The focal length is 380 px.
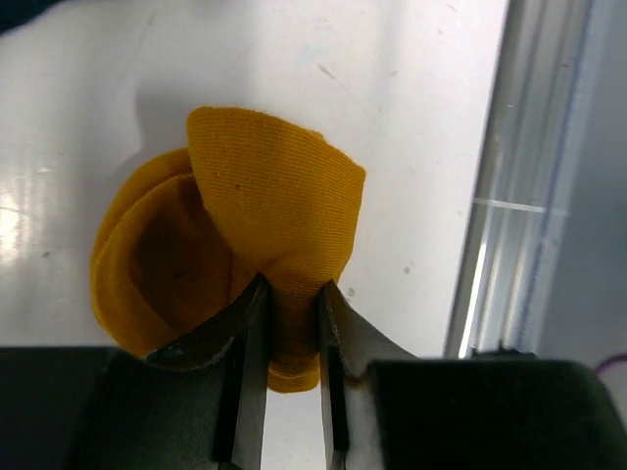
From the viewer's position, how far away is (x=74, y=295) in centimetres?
13.5

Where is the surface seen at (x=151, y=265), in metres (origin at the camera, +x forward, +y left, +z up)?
(0.133, 0.056, -0.010)

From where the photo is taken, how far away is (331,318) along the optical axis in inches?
3.87

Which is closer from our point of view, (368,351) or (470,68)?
(368,351)

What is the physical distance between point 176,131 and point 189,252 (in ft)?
0.150

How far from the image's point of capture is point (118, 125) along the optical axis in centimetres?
13.3

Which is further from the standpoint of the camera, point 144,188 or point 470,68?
point 470,68

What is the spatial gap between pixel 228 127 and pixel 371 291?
12.8cm

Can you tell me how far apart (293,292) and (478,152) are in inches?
6.52

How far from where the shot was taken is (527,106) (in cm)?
24.6

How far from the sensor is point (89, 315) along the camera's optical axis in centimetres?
13.9

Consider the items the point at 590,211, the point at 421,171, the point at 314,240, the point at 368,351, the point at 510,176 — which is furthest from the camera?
the point at 590,211

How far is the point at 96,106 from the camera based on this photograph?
0.424 feet

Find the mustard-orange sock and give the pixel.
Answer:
[236,255]

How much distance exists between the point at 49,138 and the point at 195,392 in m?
0.118

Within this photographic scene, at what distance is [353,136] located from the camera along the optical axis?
18.4 centimetres

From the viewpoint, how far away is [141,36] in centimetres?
13.3

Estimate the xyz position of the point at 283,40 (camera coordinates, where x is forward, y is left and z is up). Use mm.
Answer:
(158, 12, 82)
